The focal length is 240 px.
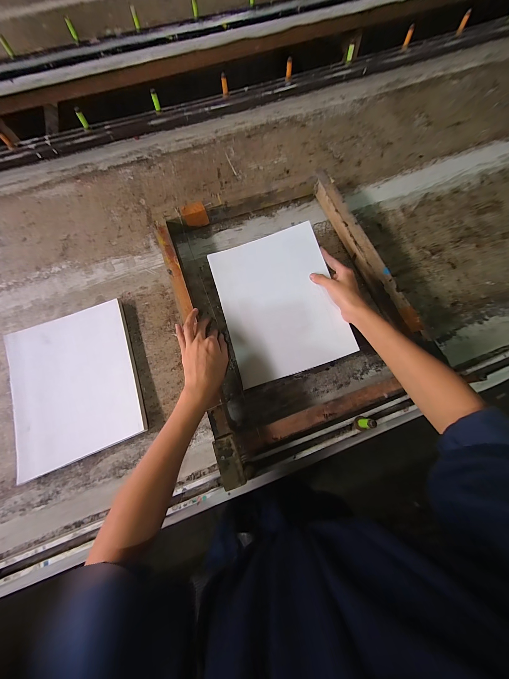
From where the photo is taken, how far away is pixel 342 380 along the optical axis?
0.45 m

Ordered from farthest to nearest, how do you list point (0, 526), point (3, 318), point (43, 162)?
point (43, 162) > point (3, 318) > point (0, 526)

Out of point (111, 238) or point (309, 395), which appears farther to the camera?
point (111, 238)

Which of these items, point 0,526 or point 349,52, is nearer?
point 0,526

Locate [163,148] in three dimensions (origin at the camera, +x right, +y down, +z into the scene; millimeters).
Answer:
(-244, -512, 648)

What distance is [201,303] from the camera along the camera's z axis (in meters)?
0.50

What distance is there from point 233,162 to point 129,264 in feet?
1.24

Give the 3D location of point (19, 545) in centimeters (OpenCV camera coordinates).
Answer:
(-35.5, 31.1, 36.5)

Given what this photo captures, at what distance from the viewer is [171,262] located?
47.4 cm

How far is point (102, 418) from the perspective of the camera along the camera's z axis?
41.4 centimetres

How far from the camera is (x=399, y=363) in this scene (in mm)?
351

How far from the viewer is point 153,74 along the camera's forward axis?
0.82 metres

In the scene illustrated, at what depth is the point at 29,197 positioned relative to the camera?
59.7 centimetres

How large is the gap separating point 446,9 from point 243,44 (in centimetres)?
89.2

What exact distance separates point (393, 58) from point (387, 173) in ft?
1.49

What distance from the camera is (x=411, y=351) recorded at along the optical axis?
335mm

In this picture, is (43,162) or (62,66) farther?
(62,66)

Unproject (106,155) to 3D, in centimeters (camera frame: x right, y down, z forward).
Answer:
(-39.6, -49.1, 64.4)

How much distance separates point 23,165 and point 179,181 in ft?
1.36

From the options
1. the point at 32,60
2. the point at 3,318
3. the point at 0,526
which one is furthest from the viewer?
the point at 32,60

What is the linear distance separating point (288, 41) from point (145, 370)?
51.20 inches

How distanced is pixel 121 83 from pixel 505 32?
122.8 cm

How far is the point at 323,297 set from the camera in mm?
445
